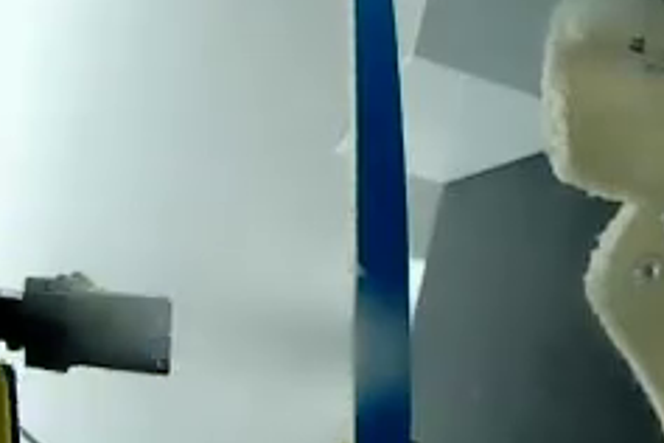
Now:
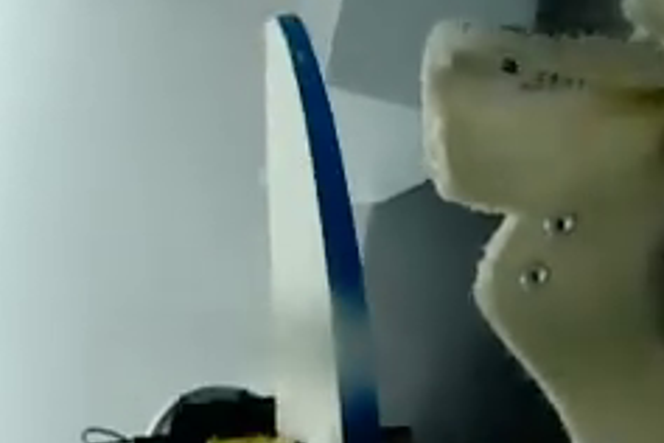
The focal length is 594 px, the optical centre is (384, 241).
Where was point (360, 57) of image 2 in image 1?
[447, 35]
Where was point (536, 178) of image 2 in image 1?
[657, 166]
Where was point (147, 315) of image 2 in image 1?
[200, 283]
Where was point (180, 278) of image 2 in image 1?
[236, 248]
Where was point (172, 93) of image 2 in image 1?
[238, 63]
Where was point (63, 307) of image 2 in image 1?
[115, 270]
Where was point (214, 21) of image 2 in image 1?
out of view
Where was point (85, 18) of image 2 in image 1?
out of view
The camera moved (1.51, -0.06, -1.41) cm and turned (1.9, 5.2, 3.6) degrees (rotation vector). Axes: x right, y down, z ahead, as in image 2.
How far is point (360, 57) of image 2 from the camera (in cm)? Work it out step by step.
Match in image 1: (447, 35)
Lens distortion: too large to triangulate
Estimated depth: about 35.9 cm
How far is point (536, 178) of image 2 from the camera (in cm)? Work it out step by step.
Match in image 1: (657, 166)
Lens distortion: too large to triangulate
Estimated depth: about 17.3 cm
